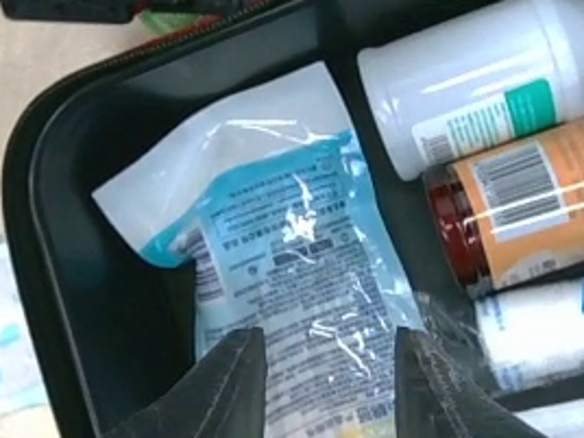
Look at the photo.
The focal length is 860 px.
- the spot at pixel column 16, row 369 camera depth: 33.7cm.
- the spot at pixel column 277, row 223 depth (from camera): 29.3cm.
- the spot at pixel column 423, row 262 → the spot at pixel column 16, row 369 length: 16.3cm.
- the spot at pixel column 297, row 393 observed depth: 29.0cm.
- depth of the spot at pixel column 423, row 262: 30.2cm.
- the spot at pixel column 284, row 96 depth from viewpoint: 29.5cm.
